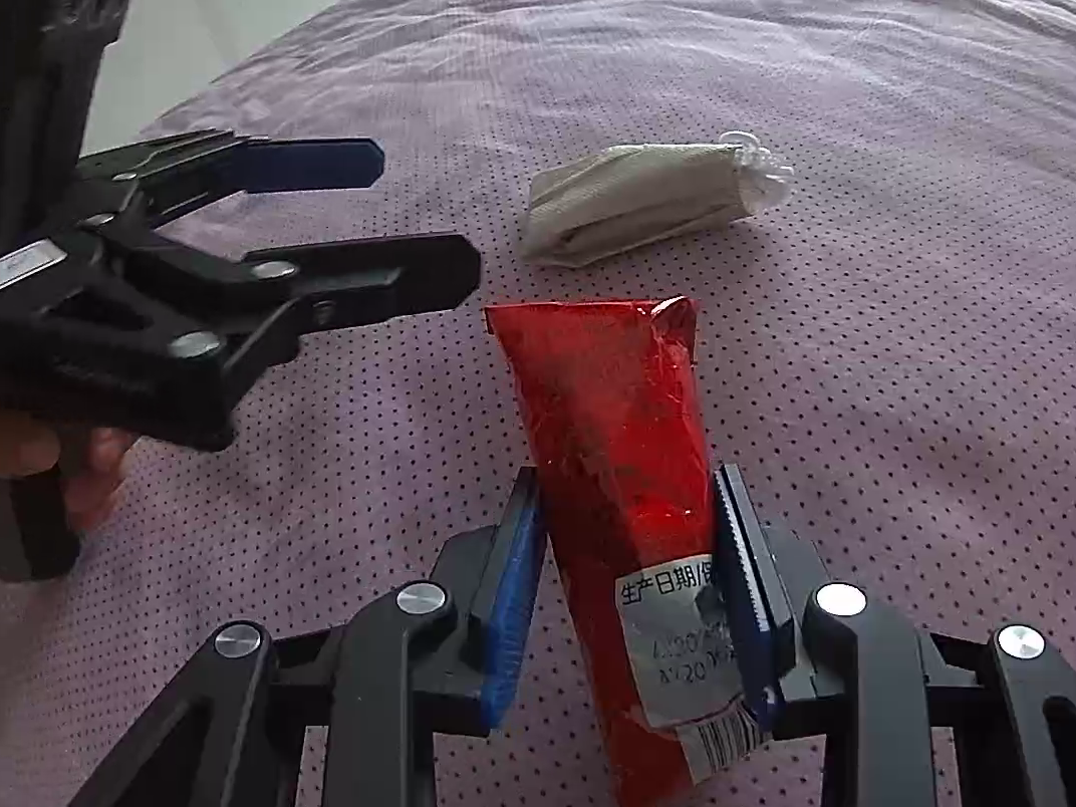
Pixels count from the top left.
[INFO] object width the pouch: 3 centimeters
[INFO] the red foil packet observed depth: 11 centimeters
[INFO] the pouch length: 9 centimeters
